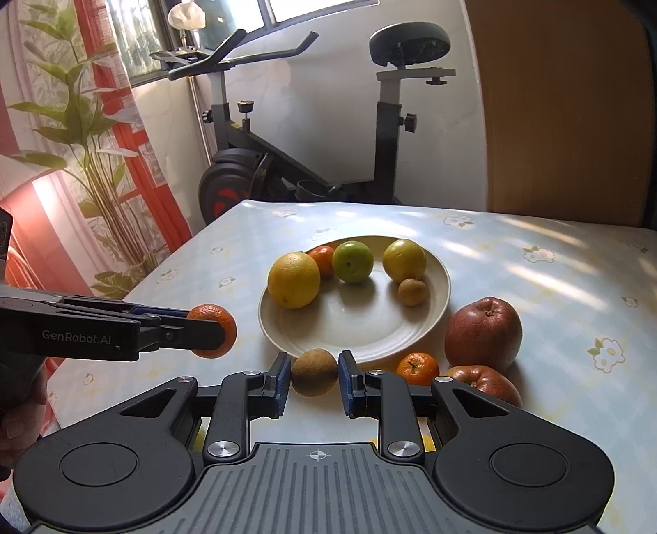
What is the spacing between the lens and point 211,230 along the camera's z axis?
1.980 feet

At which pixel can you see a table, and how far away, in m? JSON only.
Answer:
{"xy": [534, 271], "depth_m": 0.289}

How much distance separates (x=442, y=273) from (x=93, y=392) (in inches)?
17.47

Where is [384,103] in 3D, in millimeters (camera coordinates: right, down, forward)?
(181, -474, 678)

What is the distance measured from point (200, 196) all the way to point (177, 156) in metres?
0.232

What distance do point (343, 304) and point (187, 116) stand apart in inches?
52.10

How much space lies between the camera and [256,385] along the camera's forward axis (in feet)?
0.332

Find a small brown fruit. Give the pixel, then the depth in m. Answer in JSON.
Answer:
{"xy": [315, 373], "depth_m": 0.133}

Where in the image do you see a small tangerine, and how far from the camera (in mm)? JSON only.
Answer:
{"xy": [418, 368], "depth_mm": 214}

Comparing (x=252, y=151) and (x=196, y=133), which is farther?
(x=196, y=133)

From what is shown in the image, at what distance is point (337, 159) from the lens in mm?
1149

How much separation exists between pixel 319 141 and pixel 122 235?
811mm

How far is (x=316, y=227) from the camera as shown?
0.492 m

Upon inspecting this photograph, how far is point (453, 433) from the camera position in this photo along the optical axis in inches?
2.46

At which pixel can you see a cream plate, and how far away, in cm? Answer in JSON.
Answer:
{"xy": [411, 329], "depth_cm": 27.4}

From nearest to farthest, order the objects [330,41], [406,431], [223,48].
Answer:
[406,431]
[223,48]
[330,41]

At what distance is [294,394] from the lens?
0.255m

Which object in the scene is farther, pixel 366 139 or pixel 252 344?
pixel 366 139

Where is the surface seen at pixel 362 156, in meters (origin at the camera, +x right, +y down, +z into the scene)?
(0.183, -0.501, 1.095)

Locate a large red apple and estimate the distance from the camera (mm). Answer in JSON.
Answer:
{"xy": [485, 333], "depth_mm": 190}

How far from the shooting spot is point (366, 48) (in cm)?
80.2

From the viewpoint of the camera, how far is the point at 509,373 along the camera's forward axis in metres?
0.210
